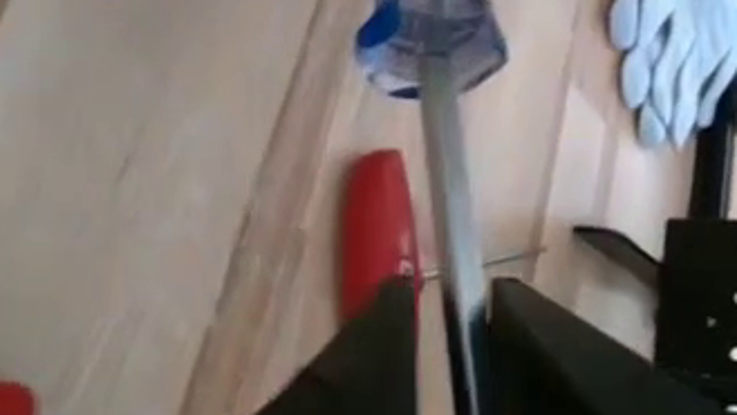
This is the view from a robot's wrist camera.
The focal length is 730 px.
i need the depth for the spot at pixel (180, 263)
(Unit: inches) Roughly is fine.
Around 7 inches.
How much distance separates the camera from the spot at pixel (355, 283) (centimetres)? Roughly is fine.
The spot at pixel (355, 283) sits about 20 centimetres away.
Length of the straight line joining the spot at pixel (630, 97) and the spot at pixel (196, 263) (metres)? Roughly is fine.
They're about 0.28 metres apart.
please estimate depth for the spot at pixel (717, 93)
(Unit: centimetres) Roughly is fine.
45 centimetres from the camera.
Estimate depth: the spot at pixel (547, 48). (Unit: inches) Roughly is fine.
The spot at pixel (547, 48) sits about 12 inches away.
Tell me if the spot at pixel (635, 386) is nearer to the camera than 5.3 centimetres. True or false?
false
